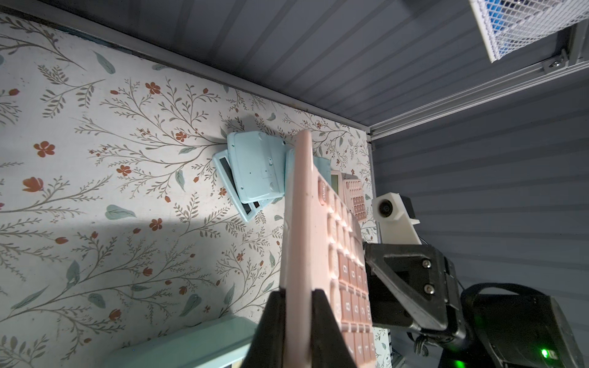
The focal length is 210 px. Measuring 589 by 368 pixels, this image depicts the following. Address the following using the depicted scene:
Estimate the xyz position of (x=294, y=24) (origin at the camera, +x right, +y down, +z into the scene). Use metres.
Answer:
(0.002, -0.235, 0.326)

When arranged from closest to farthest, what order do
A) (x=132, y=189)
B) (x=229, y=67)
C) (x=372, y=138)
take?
1. (x=132, y=189)
2. (x=229, y=67)
3. (x=372, y=138)

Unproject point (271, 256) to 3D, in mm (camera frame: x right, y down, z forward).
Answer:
(-44, 134, 408)

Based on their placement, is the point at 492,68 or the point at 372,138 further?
the point at 372,138

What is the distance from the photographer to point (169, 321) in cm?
29.3

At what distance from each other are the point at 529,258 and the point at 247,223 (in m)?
0.637

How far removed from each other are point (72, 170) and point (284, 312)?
0.322m

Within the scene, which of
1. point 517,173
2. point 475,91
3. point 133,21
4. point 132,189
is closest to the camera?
point 132,189

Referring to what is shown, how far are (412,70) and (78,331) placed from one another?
0.675 metres

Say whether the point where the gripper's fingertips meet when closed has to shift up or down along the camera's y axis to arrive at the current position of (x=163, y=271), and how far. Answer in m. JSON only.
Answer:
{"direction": "down", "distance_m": 0.067}

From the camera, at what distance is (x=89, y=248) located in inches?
9.92

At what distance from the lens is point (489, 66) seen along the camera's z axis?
1.485ft

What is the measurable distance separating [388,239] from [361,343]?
11.2cm

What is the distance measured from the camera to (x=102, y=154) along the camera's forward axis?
271mm

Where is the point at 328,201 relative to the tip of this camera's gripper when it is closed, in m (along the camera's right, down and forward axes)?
(0.024, -0.039, 0.052)

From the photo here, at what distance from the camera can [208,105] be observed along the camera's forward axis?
36.7cm

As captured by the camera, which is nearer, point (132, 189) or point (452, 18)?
point (132, 189)

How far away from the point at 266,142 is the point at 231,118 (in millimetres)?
84

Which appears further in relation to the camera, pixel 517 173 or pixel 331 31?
pixel 517 173

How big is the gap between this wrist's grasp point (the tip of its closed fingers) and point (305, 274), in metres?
0.017

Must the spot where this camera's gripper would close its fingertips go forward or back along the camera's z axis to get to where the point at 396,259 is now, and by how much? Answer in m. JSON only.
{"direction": "forward", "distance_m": 0.092}

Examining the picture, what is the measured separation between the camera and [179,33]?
33.5 centimetres

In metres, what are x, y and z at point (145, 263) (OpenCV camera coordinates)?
(-0.204, 0.103, 0.283)

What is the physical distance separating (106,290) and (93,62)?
280mm

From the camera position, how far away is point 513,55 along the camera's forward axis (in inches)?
16.62

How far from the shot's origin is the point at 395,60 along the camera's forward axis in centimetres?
41.6

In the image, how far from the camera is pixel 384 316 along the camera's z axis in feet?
0.648
